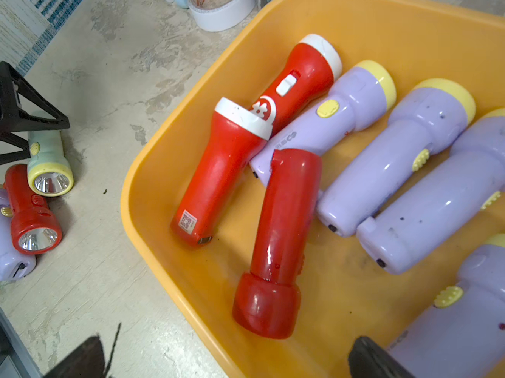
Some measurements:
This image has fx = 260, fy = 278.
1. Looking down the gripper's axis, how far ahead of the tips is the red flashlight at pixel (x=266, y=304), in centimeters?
6.5 cm
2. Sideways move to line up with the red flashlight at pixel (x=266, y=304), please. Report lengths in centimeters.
2.5 cm right
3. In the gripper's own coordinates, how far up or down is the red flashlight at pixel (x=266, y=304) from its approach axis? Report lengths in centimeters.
4.1 cm down
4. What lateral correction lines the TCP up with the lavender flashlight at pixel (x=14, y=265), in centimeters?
24.3 cm left
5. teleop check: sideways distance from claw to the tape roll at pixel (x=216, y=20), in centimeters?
1.9 cm left
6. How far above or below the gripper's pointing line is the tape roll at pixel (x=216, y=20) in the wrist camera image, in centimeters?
14.6 cm up
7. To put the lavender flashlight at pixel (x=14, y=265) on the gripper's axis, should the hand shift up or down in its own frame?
down
